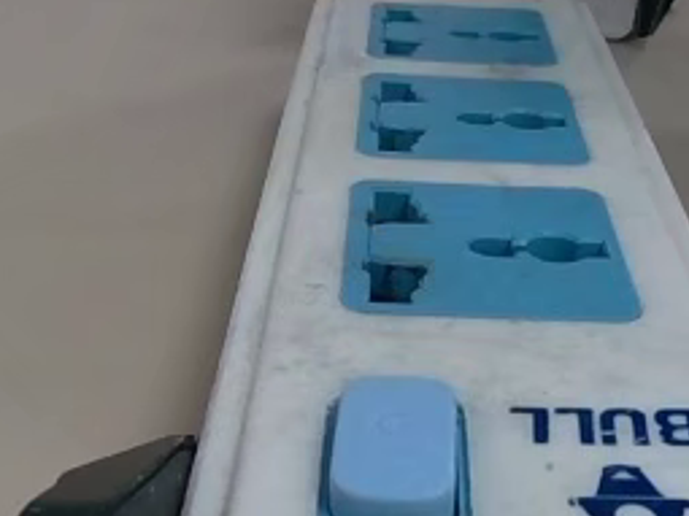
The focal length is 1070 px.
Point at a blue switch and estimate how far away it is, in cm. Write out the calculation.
Location: (395, 460)
Edges: (328, 456), (463, 456)
Span in pixels = 463 - 328 = 135 px
True span ≈ 1.2 cm
Distance from the camera = focal length · true span / span in pixels = 1070 · 1.2 / 135 = 9.5 cm
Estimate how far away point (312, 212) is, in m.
0.136
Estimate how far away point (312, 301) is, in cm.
11.7
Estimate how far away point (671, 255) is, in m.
0.130
